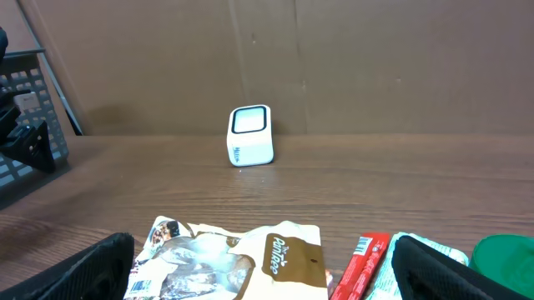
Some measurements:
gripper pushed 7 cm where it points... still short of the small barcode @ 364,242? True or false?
true
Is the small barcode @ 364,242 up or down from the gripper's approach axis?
down
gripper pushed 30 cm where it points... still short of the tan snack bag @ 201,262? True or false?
false
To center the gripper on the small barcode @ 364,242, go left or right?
right
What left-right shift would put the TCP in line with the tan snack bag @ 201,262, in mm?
left by 73 mm
